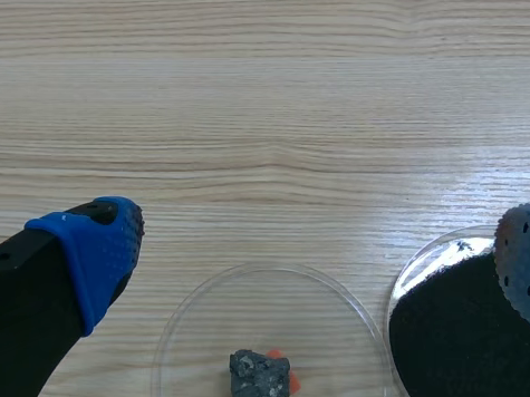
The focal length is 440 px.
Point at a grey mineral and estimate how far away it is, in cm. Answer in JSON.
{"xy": [260, 385], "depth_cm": 15.8}
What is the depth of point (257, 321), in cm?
19.0
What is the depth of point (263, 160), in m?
0.220
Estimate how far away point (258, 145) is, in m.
0.223
